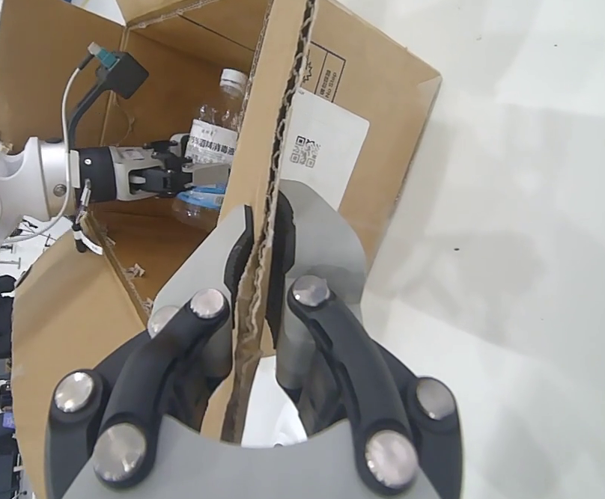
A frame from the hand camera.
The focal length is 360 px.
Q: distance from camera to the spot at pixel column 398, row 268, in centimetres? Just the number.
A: 28.4
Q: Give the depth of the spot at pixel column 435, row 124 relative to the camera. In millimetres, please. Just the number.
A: 269
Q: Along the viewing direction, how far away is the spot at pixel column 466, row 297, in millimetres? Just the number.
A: 248
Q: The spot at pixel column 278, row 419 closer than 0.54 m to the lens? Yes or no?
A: yes
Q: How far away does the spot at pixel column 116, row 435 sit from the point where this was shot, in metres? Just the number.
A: 0.057
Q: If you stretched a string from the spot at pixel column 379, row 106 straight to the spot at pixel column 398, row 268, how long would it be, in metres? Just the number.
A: 0.124
